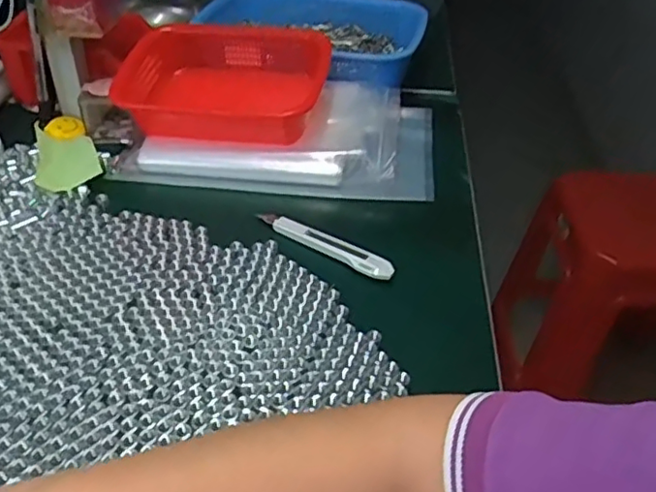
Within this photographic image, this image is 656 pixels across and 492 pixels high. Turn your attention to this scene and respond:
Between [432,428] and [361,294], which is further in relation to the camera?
[361,294]

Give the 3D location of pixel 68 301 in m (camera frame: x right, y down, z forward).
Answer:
(-0.207, 0.044, 0.500)

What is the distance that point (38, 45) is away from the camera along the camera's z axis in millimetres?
649

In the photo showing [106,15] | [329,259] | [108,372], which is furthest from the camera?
[106,15]

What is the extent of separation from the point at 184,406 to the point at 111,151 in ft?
1.127

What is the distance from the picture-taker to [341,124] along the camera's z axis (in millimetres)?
670

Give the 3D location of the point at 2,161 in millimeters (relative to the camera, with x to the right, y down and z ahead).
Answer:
(-338, -88, 650)

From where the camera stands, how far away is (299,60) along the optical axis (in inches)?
27.12

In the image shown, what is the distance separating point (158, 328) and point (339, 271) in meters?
0.160

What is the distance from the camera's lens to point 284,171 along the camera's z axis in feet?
2.046

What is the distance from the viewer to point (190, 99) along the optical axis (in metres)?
0.714

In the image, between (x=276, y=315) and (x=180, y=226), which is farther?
(x=180, y=226)

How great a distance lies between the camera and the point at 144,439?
0.405 m

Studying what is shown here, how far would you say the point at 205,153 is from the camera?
639 mm

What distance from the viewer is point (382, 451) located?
29.8 cm

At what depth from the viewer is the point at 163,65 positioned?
2.348 ft

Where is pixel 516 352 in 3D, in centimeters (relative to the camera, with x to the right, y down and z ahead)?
(36.7, 20.6, 121.5)

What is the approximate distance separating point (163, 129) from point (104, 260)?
17.2 centimetres

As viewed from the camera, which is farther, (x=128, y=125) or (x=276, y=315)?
(x=128, y=125)

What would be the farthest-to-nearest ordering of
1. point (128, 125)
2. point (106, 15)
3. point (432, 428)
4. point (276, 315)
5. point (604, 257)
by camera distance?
1. point (604, 257)
2. point (128, 125)
3. point (106, 15)
4. point (276, 315)
5. point (432, 428)

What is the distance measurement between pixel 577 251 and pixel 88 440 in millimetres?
826

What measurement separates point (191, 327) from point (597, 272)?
2.414 ft

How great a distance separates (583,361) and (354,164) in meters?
0.807
